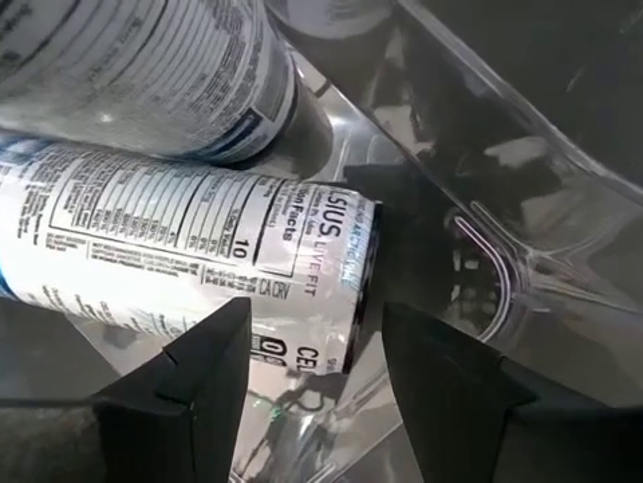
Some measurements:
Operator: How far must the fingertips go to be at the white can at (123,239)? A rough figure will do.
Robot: 0.06 m
